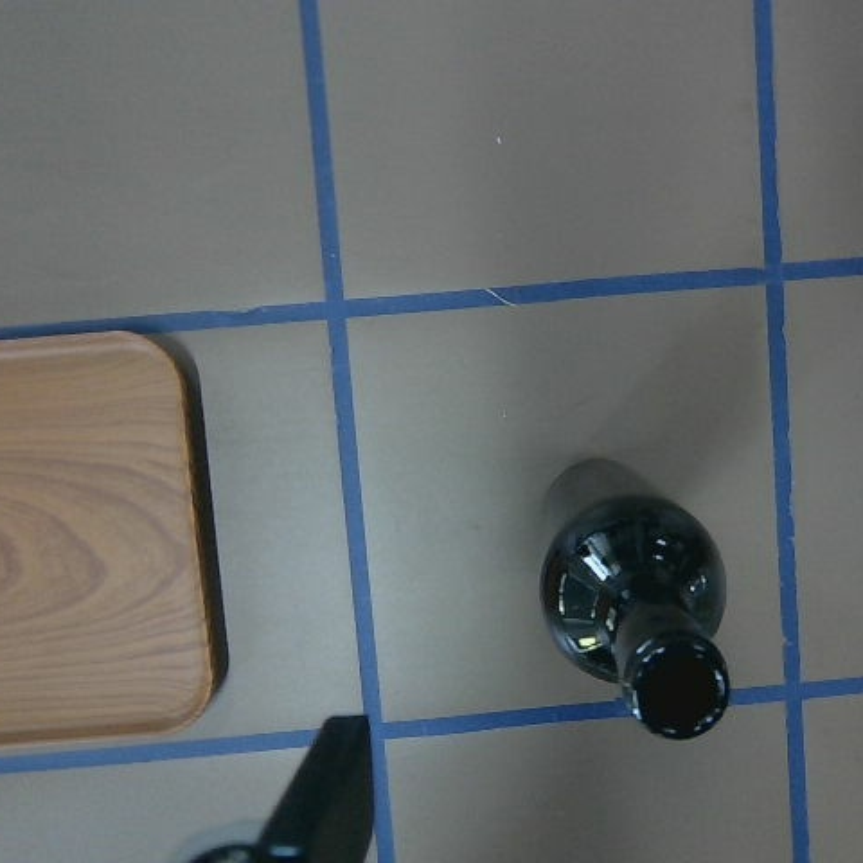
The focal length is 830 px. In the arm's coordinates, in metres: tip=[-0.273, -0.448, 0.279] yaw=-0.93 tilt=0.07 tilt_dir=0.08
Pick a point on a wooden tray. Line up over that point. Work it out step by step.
Wooden tray: at (92, 603)
Where the gripper would land: (578, 572)
Gap right in the picture ≈ -0.263 m
Gap up in the picture ≈ -0.048 m
Picture right, in the arm's axes = (cos(yaw), sin(yaw)) = (cos(-0.93), sin(-0.93)) = (0.598, -0.802)
Picture up, in the arm's axes = (-sin(yaw), cos(yaw)) = (0.802, 0.598)
Move = gap right · picture right + gap up · picture up = -0.263 · (0.598, -0.802) + (-0.048) · (0.802, 0.598) = (-0.196, 0.182) m
Goal = tip + move = (-0.273, -0.448) + (-0.196, 0.182) = (-0.469, -0.266) m
Distance to move = √((-0.196)² + 0.182²) = 0.267 m
Lined up already (within 0.02 m)? 0.267 ≥ 0.02, so no
